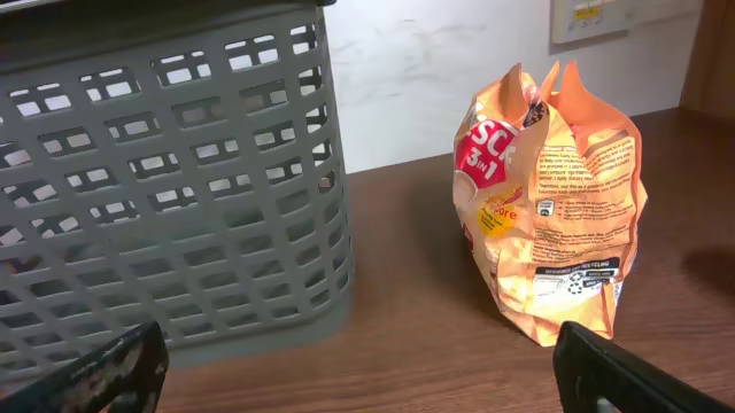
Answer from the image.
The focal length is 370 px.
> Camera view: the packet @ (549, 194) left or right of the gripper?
right
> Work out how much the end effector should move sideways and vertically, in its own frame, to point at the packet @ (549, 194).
11.7 cm to the right, 2.1 cm down
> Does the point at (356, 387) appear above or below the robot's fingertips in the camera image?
below
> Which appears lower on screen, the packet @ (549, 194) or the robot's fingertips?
the robot's fingertips
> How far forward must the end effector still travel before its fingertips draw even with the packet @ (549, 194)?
14.7 cm
